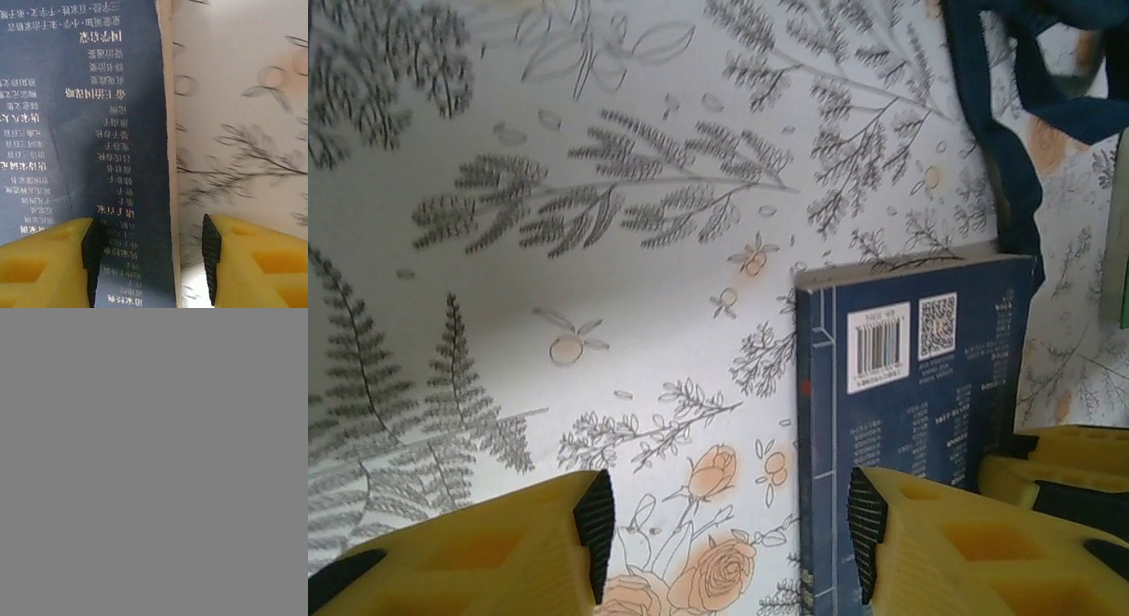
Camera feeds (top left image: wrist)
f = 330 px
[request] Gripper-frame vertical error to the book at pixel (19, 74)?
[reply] In the end effector frame, the vertical misalignment between the approach axis and the book at pixel (19, 74) is 4.5 centimeters up.
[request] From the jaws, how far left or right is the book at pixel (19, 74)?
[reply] To be in line with the book at pixel (19, 74), the fingertips should slide 3.3 centimeters to the left.
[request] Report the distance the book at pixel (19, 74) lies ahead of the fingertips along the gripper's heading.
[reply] Along where the gripper points, the separation between its tips and the book at pixel (19, 74) is 0.9 centimeters.
